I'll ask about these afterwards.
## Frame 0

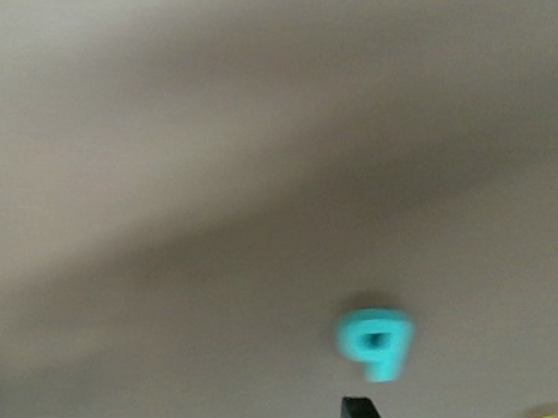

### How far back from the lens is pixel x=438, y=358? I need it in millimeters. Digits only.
269

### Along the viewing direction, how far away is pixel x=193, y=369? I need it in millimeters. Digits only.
258

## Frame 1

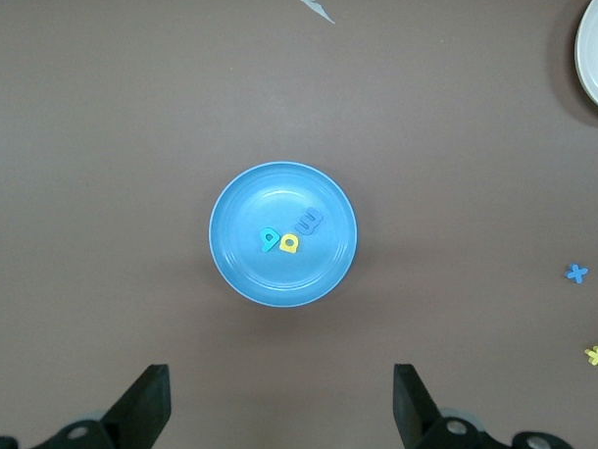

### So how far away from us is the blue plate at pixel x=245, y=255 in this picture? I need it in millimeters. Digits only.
526

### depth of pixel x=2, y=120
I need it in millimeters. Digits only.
511

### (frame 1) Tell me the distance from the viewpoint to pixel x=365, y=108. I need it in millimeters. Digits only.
512

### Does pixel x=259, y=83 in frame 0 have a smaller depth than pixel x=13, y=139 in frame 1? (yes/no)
yes

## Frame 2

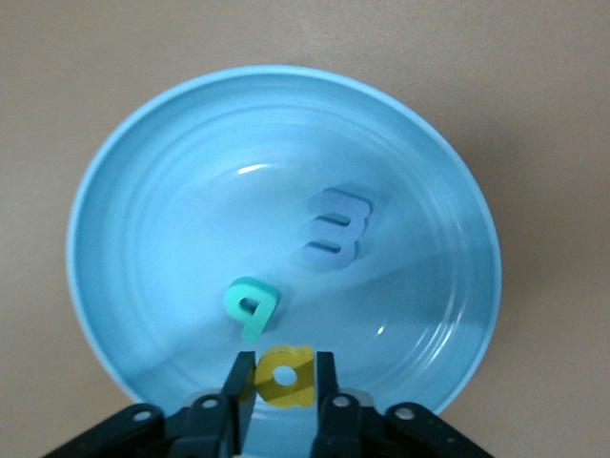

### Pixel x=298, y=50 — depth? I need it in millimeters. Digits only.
162

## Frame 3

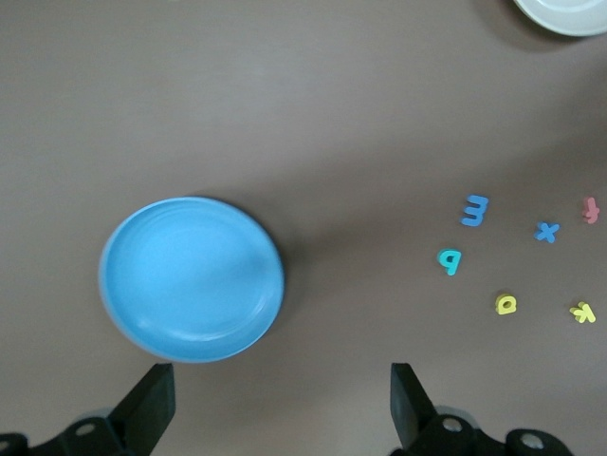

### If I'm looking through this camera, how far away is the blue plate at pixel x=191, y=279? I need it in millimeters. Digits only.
422

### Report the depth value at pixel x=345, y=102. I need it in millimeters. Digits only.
394

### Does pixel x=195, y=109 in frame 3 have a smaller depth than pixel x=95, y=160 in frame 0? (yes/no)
no

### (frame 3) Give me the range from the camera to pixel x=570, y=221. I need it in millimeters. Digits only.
455

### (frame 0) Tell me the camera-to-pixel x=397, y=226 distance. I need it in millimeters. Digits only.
242

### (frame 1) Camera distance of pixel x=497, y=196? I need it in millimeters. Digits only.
527

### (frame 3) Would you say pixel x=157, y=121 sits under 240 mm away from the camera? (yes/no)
no

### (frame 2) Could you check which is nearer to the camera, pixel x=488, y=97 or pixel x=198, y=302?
pixel x=488, y=97

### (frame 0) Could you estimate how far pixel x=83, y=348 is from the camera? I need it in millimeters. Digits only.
249

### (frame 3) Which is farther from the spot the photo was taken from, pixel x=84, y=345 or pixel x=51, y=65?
pixel x=84, y=345

